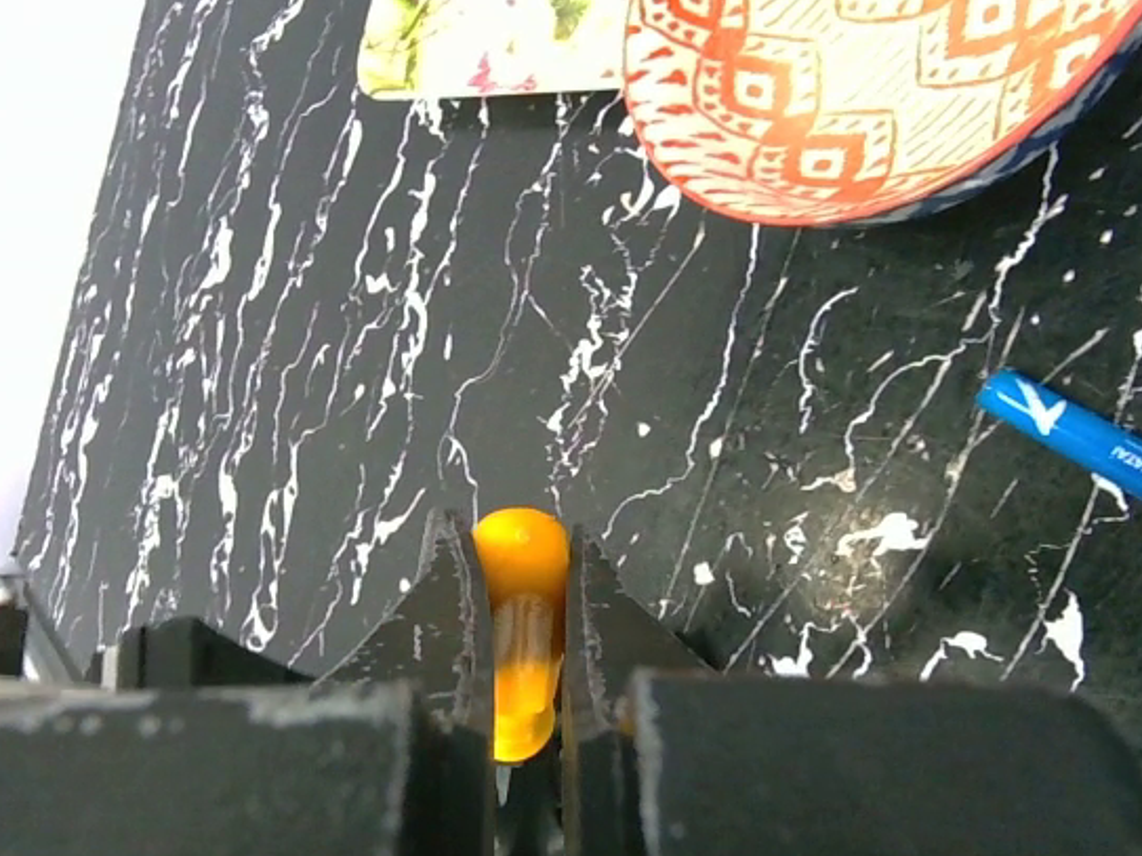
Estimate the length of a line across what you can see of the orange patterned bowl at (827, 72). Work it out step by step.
Actual size ~ 10.4 cm
Edge pixels: (625, 74), (1115, 74)
Size in pixels = 1115 - 625 = 490 px
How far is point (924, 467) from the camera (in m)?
0.20
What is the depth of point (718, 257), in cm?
24.5
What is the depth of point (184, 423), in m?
0.48
